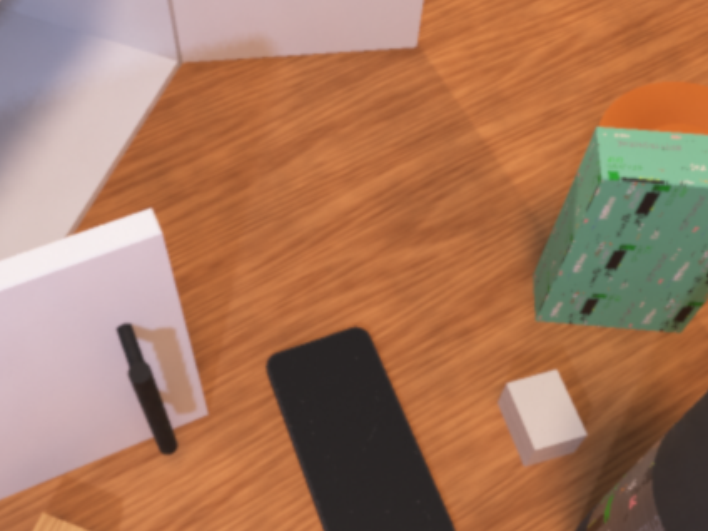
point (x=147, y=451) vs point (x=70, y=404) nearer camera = Point (x=70, y=404).
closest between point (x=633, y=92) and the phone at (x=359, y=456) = The phone at (x=359, y=456).
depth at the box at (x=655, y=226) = 0.510 m.
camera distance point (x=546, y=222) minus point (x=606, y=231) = 0.143 m.
